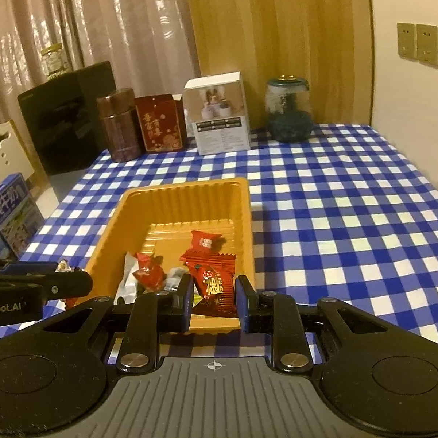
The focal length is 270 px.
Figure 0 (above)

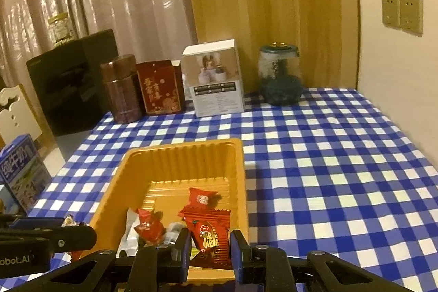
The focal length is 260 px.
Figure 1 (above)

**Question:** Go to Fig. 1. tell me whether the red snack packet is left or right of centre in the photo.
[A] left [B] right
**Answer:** A

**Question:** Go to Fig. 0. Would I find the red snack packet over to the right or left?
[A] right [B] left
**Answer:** B

